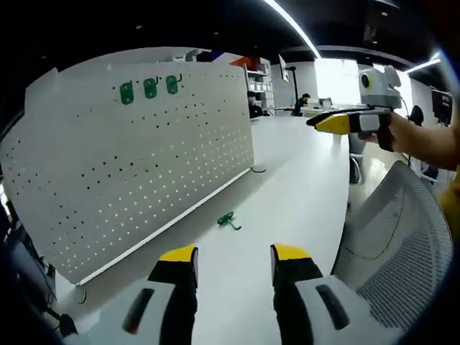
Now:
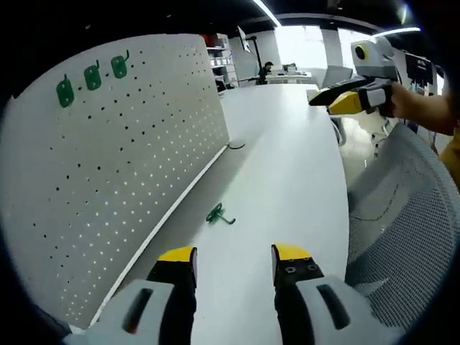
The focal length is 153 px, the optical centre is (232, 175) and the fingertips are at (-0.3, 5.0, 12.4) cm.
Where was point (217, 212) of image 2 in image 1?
[227, 218]
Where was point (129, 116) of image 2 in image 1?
[174, 126]
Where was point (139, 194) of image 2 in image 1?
[159, 194]
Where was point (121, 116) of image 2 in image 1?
[168, 124]
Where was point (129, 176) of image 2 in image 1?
[155, 177]
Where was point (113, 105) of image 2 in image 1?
[163, 114]
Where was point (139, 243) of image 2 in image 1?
[147, 233]
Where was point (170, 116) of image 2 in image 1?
[206, 133]
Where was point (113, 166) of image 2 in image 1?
[144, 165]
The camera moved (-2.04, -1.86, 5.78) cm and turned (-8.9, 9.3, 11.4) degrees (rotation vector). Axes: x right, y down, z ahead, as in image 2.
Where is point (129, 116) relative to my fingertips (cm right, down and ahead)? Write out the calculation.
Same point in image 1: (174, 126)
Lens distortion: too large to triangulate
Estimated depth ≈ 19.8 cm
Right of the camera ≈ -17.2 cm
Down from the camera ≈ -10.0 cm
From the fingertips = (right, down, depth) - fingertips = (-17.2, -10.0, 19.8) - (-0.3, 5.0, 12.4) = (-16.9, -15.0, 7.4) cm
Would the fingertips close on that exact spot? no
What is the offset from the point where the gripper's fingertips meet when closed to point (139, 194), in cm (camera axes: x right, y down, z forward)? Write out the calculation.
Same point in image 1: (159, 194)
Lens distortion: too large to triangulate
Estimated depth ≈ 24.1 cm
Right of the camera ≈ -17.0 cm
Down from the camera ≈ 3.4 cm
From the fingertips = (right, down, depth) - fingertips = (-17.0, 3.4, 24.1) - (-0.3, 5.0, 12.4) = (-16.7, -1.6, 11.7) cm
Would the fingertips close on that exact spot? no
